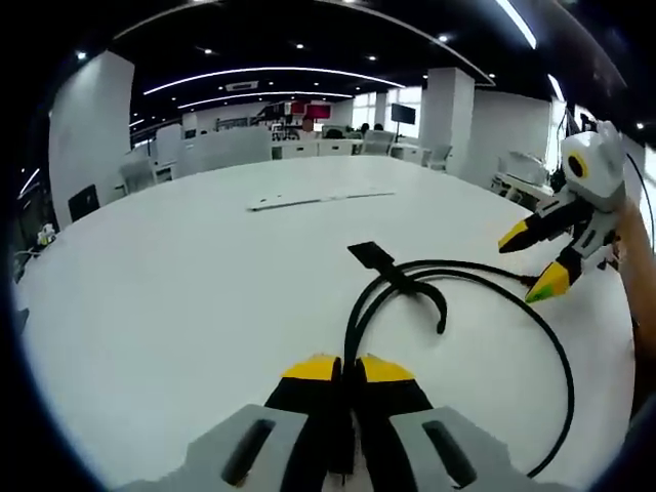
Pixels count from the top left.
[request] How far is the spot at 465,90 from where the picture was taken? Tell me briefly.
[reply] 109.4 inches, roughly.
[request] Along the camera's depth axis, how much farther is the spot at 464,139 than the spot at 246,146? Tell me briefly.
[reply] 97.5 inches farther.
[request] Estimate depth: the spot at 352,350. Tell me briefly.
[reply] Close to 5.0 inches.
